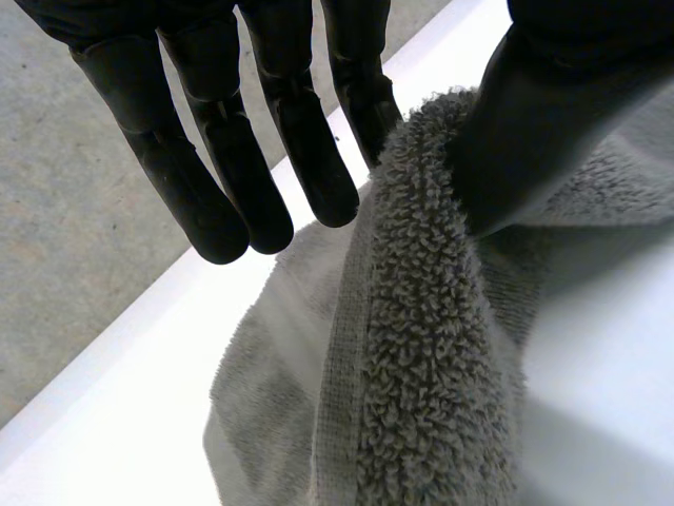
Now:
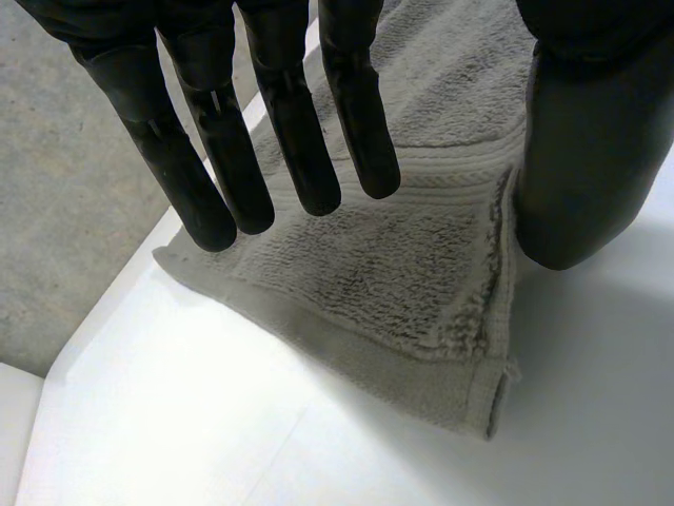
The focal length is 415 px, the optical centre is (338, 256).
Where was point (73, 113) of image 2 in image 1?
[56, 207]
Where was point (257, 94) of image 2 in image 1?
hidden
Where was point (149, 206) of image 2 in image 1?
[114, 297]
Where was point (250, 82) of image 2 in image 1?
hidden
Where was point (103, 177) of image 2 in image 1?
[74, 268]
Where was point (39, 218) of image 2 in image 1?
[0, 303]
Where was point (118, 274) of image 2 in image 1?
[70, 364]
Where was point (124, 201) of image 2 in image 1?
[91, 292]
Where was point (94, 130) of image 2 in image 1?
[74, 224]
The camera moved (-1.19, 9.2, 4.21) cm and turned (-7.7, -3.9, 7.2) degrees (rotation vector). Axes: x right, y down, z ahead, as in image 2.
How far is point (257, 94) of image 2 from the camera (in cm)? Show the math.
Match in image 1: hidden, so can't triangulate
Depth ~ 64.9 cm
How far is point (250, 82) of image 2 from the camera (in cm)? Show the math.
Match in image 1: hidden, so can't triangulate
Depth ~ 64.7 cm
